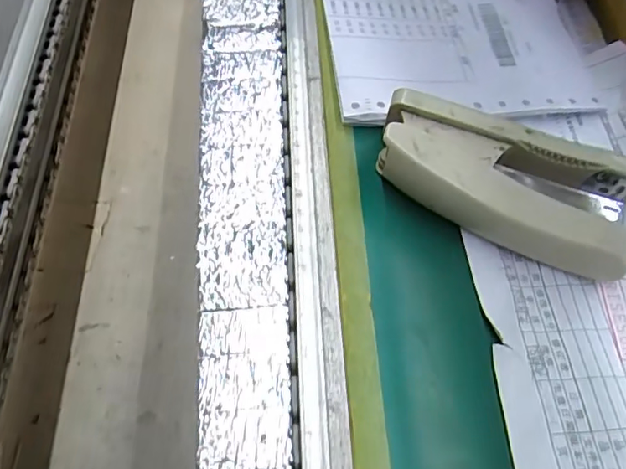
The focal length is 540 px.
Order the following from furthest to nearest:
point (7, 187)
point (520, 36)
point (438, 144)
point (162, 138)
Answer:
point (162, 138) > point (520, 36) > point (7, 187) > point (438, 144)

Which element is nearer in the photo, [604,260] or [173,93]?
[604,260]

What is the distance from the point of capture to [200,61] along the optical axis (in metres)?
0.45

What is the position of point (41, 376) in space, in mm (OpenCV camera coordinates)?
(-159, 84, 325)

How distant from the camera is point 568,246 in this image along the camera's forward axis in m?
0.22

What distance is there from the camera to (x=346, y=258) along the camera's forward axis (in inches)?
8.95

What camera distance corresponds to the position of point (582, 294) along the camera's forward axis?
229 millimetres

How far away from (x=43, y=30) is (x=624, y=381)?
350mm

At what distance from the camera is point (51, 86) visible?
1.034 feet

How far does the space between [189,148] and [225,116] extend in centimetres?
3.7

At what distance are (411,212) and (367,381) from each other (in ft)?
0.28

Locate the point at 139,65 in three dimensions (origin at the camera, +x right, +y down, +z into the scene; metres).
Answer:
(-0.143, -0.139, 0.452)

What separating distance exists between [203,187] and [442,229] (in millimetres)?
197

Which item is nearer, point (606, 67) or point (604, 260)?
point (604, 260)

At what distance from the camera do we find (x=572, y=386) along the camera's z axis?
0.21 m

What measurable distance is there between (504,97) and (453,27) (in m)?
0.06

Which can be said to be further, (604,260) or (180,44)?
(180,44)

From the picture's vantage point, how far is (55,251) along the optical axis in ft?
1.17

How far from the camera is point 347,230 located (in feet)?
0.78

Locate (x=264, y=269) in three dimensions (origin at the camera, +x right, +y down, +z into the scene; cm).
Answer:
(-3.1, 2.2, 34.8)

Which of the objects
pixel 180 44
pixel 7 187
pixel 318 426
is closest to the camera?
pixel 318 426

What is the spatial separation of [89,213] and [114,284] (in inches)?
2.30

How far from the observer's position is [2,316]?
0.26 metres
